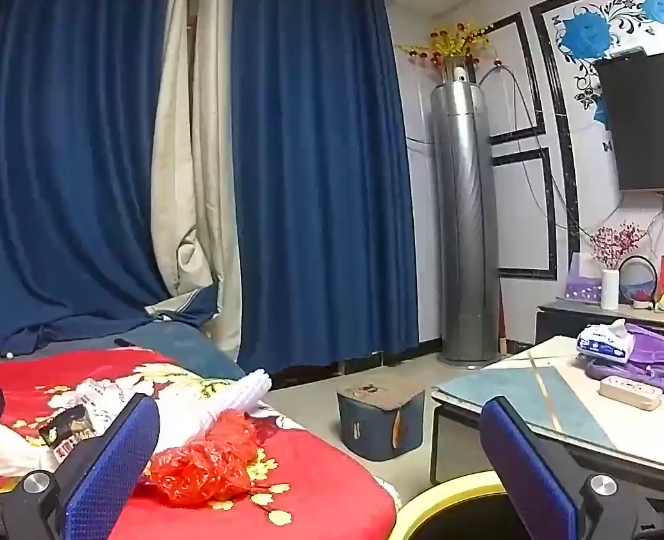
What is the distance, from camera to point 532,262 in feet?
7.382

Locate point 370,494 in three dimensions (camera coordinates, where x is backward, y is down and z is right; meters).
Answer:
(-0.288, 0.185, 0.033)

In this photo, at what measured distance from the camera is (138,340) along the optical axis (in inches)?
49.85

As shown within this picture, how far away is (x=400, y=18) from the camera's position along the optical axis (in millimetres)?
2474

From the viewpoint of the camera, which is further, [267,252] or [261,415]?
[267,252]

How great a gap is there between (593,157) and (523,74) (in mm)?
744

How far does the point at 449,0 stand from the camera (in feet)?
7.987

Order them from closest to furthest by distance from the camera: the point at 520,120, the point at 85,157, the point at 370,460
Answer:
the point at 370,460 < the point at 85,157 < the point at 520,120

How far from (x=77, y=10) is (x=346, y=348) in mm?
2448

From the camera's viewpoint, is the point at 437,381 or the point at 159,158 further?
the point at 437,381

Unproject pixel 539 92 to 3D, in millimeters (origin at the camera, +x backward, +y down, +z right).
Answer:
(-2053, -1126, 1305)

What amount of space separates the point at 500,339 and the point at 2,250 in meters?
2.860

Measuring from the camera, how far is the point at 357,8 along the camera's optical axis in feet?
7.268

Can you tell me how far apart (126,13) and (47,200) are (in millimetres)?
1063

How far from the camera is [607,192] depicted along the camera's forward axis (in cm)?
176.4

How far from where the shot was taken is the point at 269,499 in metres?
0.267

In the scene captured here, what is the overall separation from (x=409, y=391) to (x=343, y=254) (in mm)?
998

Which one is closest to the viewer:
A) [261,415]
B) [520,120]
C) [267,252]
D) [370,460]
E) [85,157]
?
[261,415]

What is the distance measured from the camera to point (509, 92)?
7.360ft

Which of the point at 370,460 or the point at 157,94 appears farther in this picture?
the point at 157,94

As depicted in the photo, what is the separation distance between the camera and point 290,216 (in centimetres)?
203.9

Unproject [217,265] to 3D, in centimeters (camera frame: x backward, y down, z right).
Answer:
(-177.6, -2.4, -52.8)

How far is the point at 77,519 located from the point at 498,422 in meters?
0.111
